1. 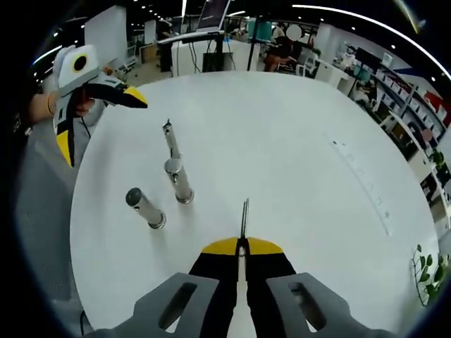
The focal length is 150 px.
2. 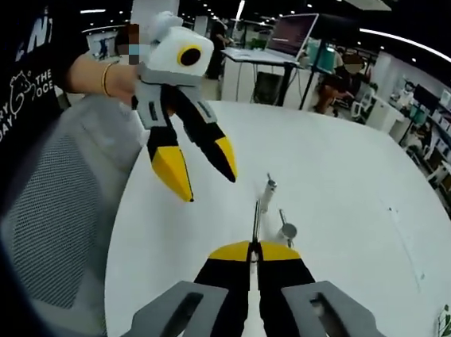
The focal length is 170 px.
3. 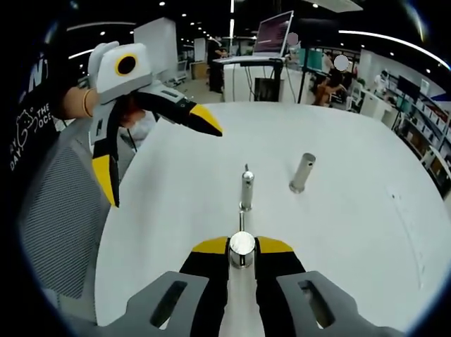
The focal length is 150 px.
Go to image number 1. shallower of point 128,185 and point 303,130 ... Point 128,185.
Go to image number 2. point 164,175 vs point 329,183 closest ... Point 164,175.
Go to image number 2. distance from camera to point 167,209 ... 0.247 meters.
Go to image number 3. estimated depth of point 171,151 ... 0.300 meters.
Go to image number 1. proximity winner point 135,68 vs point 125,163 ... Point 125,163.
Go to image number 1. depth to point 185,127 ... 0.272 meters.
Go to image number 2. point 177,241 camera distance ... 0.211 meters.
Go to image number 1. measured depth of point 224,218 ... 0.179 meters.
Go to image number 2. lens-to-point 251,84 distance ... 1.880 meters.
